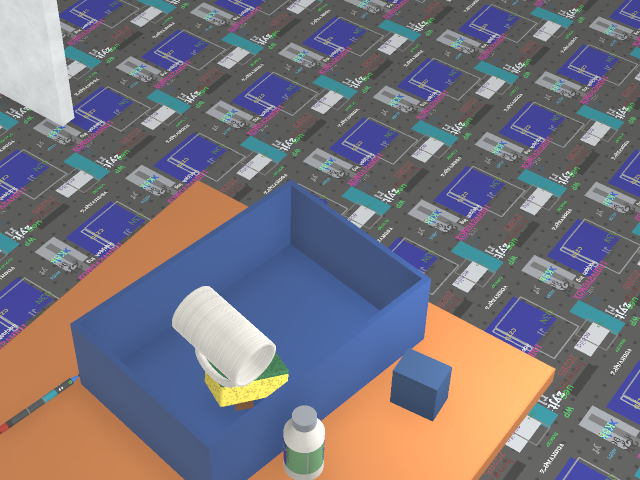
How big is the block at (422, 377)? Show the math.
True span ≈ 7.5 cm
Edge pixels: (408, 409), (432, 358)
Apparent span = √((432 - 408)² + (409 - 358)²) = 56 px
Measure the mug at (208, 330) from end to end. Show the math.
True span ≈ 12.9 cm
Edge pixels: (180, 305), (259, 375)
Apparent span = √((259 - 180)² + (375 - 305)²) = 106 px
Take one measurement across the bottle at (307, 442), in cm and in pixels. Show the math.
True span ≈ 4.9 cm
Edge pixels: (283, 442), (324, 442)
Apparent span = 324 - 283 = 41 px
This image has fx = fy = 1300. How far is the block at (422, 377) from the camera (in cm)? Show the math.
Depth = focal length × true span / apparent span = 1300 × 7.5 / 56 = 174.1 cm
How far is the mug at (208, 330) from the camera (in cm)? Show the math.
Depth = focal length × true span / apparent span = 1300 × 12.9 / 106 = 158.2 cm
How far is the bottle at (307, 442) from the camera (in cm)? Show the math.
Depth = focal length × true span / apparent span = 1300 × 4.9 / 41 = 155.4 cm
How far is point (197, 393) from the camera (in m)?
1.684
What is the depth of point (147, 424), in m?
1.591
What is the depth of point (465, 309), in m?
2.707
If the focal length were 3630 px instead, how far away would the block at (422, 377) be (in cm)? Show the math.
Depth = focal length × true span / apparent span = 3630 × 7.5 / 56 = 486.2 cm
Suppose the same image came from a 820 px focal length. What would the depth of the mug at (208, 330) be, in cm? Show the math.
Depth = focal length × true span / apparent span = 820 × 12.9 / 106 = 99.8 cm
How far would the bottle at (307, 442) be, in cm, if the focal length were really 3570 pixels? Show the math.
Depth = focal length × true span / apparent span = 3570 × 4.9 / 41 = 426.7 cm
